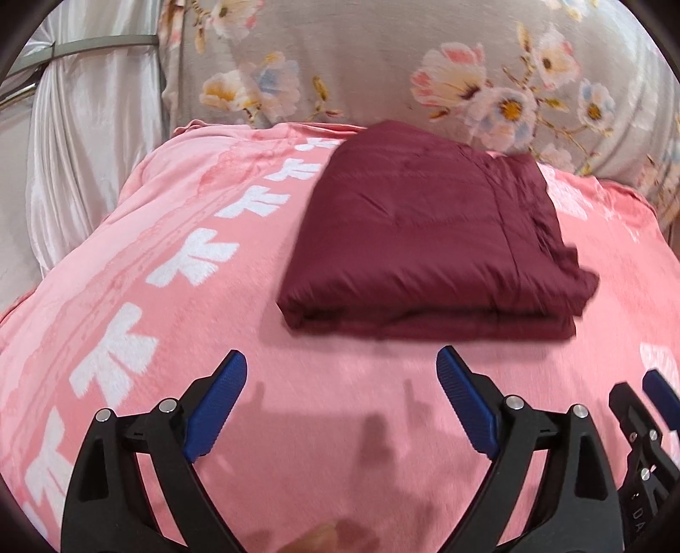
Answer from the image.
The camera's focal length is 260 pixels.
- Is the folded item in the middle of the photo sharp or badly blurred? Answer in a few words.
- Fairly sharp, not badly blurred.
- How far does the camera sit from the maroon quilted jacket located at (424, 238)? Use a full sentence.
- From where the picture was taken, the maroon quilted jacket located at (424, 238) is about 0.153 m away.
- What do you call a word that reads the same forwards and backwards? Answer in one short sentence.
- A word that reads the same in both directions is called a palindrome.
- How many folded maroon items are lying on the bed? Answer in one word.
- One
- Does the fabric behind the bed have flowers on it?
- Yes, the fabric behind the bed has a floral pattern.
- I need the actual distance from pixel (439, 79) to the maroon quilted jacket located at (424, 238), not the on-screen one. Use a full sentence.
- distance from pixel (439, 79) to the maroon quilted jacket located at (424, 238) is roughly 0.509 m
